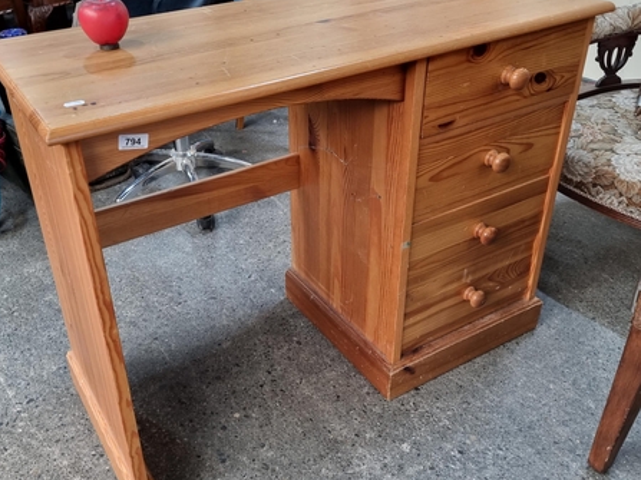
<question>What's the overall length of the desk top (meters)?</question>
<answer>It's 1.01 m long.</answer>
